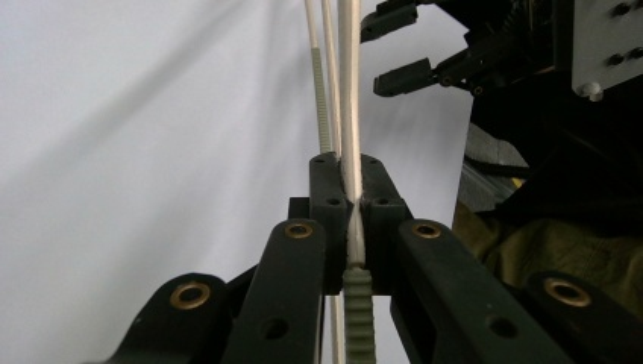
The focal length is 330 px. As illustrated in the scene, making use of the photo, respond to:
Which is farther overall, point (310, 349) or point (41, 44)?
point (41, 44)

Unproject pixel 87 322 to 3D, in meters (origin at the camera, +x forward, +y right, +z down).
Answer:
(0.150, -0.108, 0.064)

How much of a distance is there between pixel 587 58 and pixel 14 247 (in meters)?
0.275

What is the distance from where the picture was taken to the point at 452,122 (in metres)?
0.360

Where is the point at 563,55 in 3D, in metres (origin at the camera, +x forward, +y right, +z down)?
(0.156, 0.115, -0.061)

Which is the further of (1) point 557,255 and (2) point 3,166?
(1) point 557,255

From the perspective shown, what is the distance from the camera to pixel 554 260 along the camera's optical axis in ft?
1.072

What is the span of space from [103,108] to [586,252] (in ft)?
1.380

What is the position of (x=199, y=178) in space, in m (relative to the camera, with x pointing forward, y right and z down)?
(0.204, -0.076, -0.003)

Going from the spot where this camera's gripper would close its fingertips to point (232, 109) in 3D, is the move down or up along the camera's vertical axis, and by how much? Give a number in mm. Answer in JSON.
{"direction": "up", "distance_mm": 54}

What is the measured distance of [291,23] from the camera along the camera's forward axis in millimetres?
310

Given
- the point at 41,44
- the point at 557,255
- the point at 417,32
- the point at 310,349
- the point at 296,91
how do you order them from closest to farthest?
the point at 310,349 < the point at 41,44 < the point at 296,91 < the point at 557,255 < the point at 417,32

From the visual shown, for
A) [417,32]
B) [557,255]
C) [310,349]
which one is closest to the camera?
[310,349]

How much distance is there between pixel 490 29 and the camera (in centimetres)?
21.4

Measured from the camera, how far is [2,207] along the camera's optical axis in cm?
15.5

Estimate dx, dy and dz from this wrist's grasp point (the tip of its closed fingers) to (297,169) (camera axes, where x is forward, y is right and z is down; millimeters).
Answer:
(129, -27, -12)

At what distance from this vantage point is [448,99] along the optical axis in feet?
1.234

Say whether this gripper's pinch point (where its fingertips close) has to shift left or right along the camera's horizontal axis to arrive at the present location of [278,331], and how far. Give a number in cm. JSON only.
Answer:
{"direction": "left", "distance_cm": 1.7}

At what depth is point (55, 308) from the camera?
0.147m

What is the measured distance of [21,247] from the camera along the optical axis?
0.151m

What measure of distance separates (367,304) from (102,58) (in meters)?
0.230

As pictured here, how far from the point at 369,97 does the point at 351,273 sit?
258 mm

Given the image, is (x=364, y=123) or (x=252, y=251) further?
(x=364, y=123)

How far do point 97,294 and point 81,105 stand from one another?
0.362 feet

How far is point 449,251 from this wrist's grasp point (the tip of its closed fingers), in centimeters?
4.8

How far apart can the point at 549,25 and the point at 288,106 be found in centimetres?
17.5

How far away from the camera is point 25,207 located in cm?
15.8
